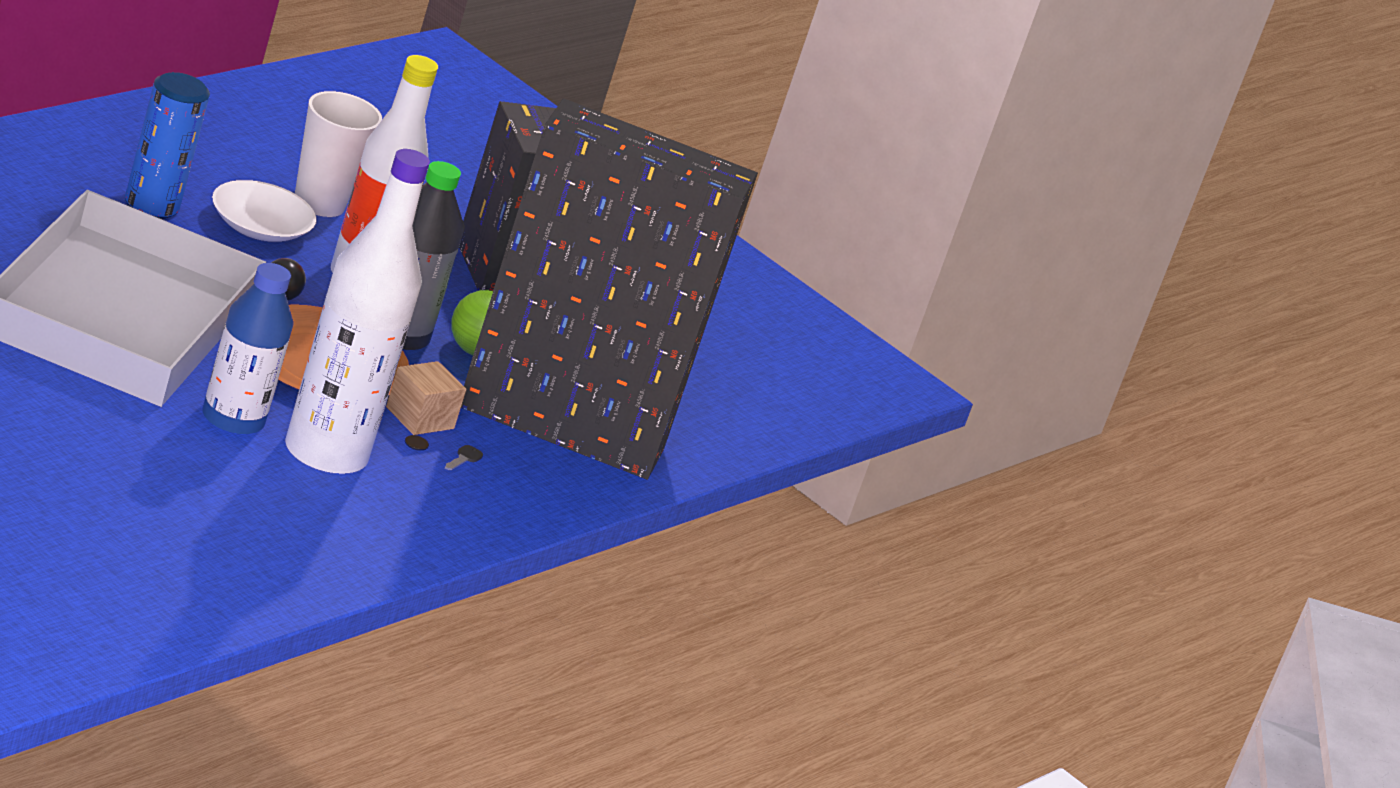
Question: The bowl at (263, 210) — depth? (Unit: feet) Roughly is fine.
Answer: 13

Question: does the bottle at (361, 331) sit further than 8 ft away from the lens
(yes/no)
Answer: yes

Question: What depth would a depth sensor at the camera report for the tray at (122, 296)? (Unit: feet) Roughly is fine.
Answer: 13

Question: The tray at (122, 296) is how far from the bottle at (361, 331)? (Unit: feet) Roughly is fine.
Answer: 1

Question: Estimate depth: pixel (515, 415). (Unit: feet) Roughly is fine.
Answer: 13

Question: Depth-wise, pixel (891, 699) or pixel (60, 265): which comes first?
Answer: pixel (60, 265)

